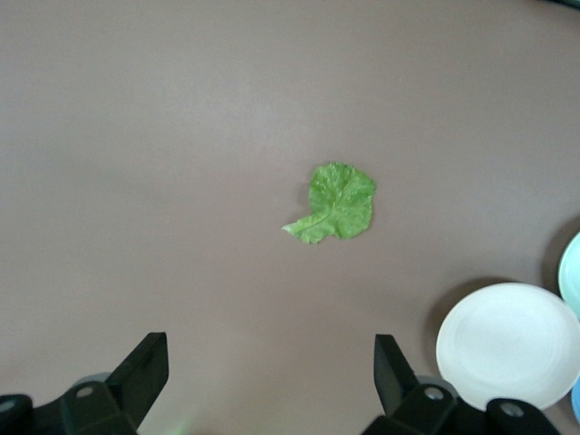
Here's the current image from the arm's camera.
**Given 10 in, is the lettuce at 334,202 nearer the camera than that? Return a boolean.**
False

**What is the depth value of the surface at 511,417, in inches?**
Estimated at 3.6 in.

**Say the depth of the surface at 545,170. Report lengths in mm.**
The camera is 552 mm from the surface at 545,170.

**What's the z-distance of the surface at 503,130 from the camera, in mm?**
Depth: 553 mm.

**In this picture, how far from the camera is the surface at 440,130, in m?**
0.566 m from the camera.

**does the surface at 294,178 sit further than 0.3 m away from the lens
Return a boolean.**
True

